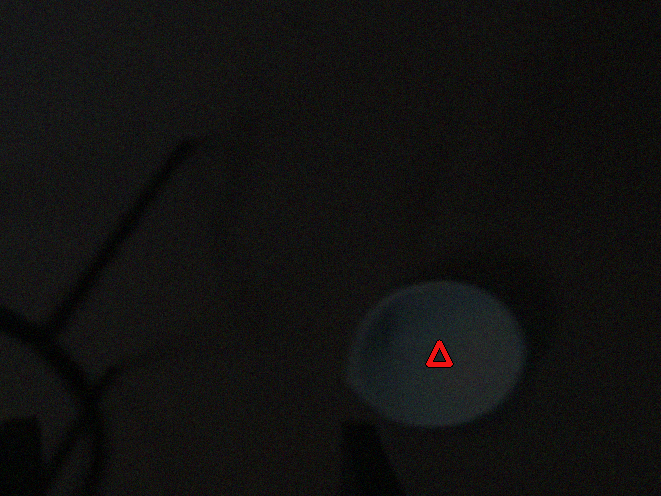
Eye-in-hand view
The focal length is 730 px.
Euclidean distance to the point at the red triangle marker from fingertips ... 6.8 inches
